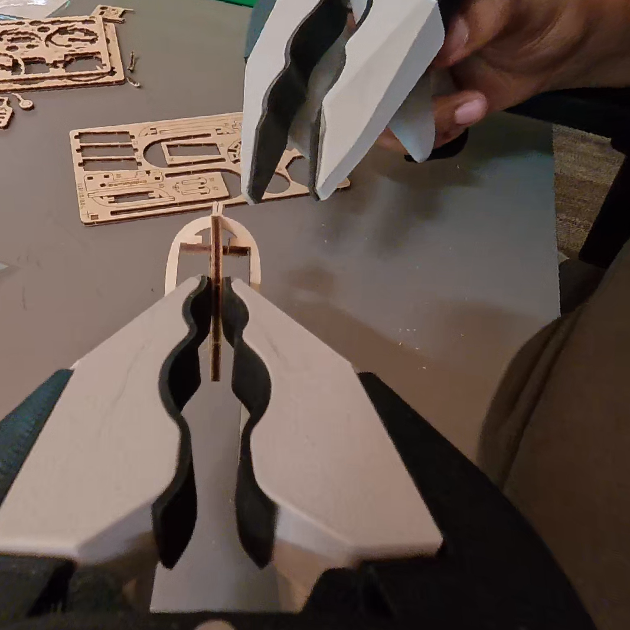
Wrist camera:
What is the distance between the camera and the small wooden sub-assembly seen at x=214, y=251? Reply in plain English. Looks like 0.138 m.
Which is closer to where the photo was taken from, point x=328, y=98 or point x=2, y=12? Reply in plain English. Point x=328, y=98 is nearer the lens.
For this image, determine the depth of point x=613, y=162. Reply in plain English. I'd estimate 1.641 m.
